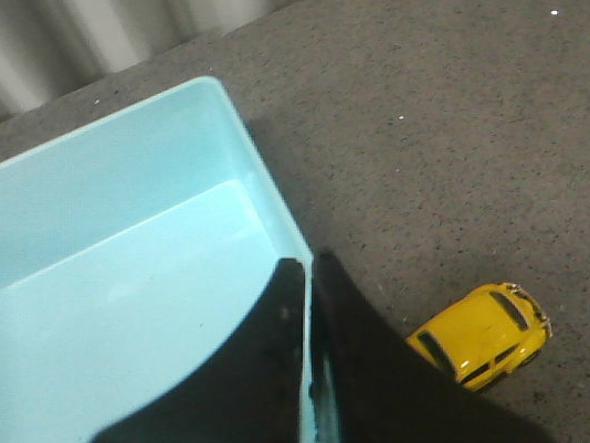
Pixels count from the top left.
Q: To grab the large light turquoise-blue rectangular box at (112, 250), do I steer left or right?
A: left
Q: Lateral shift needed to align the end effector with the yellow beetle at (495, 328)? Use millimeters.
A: right 107
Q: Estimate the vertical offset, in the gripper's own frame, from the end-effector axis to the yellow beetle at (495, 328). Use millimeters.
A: down 115
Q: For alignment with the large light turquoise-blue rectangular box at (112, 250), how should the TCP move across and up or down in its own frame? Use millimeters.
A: left 132; down 120
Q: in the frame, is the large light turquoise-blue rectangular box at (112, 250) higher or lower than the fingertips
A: higher
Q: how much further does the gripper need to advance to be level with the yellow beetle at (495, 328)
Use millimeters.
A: 150
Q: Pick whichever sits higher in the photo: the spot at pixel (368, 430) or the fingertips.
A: the fingertips
